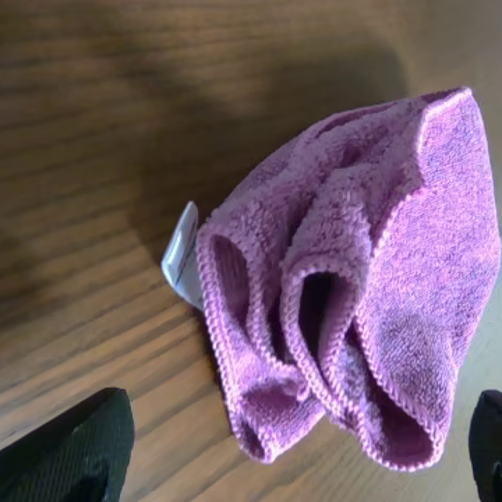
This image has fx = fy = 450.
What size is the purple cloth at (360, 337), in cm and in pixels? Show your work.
Real size ≈ 12.5 cm
Edges: (330, 118), (378, 462)
Size in pixels = √((378 − 330)² + (462 − 118)²) = 347 px
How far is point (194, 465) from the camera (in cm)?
14.6
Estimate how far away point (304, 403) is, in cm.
15.3
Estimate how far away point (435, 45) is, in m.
0.264
